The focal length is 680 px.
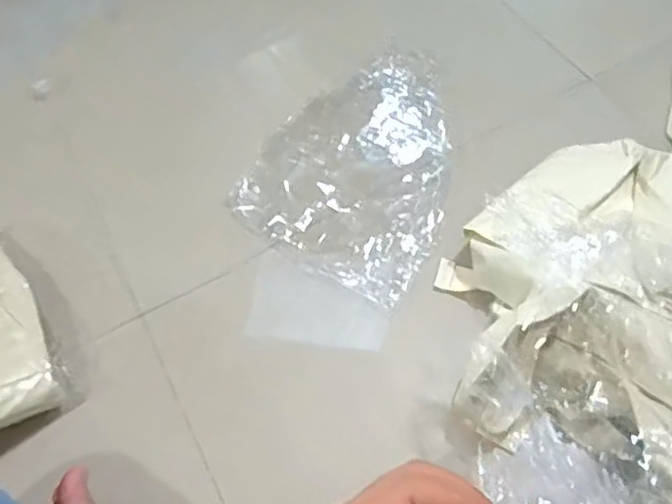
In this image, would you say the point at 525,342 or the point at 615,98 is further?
the point at 615,98

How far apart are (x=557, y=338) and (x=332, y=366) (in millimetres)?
219

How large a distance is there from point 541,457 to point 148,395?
1.223 feet

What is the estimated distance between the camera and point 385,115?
762mm

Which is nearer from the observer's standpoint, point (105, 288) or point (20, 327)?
point (20, 327)

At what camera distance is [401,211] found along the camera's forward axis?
28.86 inches

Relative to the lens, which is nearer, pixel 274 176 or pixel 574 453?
pixel 574 453

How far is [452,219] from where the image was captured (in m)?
0.722

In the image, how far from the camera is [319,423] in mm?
653

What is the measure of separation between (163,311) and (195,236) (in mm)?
97

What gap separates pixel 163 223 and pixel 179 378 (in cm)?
20.0

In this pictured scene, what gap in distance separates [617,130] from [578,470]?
1.322ft

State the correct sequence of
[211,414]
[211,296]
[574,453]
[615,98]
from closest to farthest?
[574,453] < [211,414] < [211,296] < [615,98]

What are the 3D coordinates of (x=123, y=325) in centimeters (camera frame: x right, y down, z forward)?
(-22.3, 7.7, 72.1)

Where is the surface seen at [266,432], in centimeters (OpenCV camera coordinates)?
(-6.6, 17.2, 65.5)

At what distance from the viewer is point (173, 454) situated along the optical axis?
64.6 centimetres

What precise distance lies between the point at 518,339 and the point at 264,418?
253 mm

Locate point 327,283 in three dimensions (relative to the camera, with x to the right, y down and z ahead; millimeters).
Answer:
(-9, 33, 718)

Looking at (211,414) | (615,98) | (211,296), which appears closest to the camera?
(211,414)

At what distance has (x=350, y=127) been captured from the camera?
761mm

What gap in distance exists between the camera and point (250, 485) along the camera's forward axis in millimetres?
630

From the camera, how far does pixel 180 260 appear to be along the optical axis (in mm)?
767

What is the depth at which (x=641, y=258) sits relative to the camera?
632 mm
